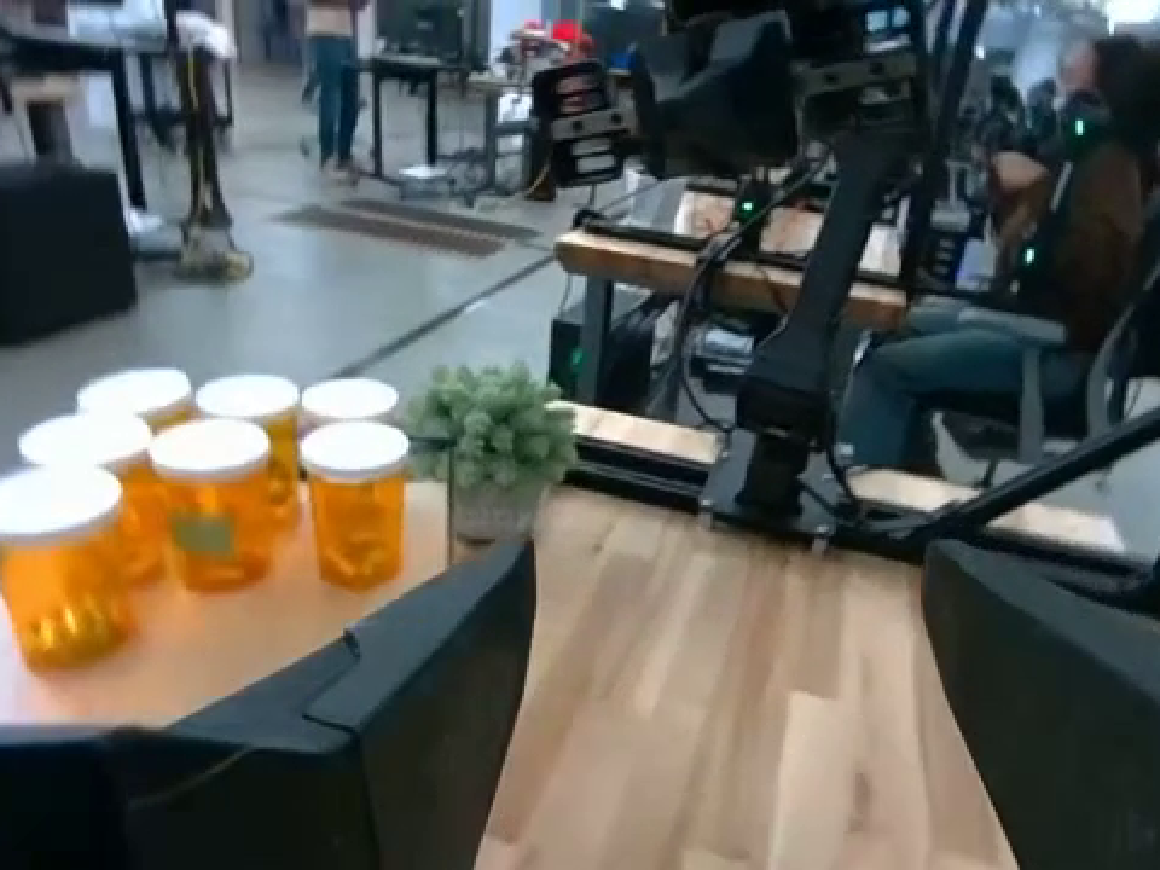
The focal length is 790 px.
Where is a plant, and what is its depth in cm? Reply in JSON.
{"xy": [484, 414], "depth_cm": 59.9}
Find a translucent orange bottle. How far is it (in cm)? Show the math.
Pixel: (44, 511)
Endpoints: (39, 467), (57, 664)
Apparent size = √((57 − 39)² + (664 − 467)²) = 198 px
Physical size ≈ 7.5 cm
Depth = focal length × physical size / apparent size = 790 × 7.5 / 198 = 29.9 cm
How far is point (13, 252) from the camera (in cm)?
273.6
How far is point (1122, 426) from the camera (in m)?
0.635
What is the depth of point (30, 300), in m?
2.832
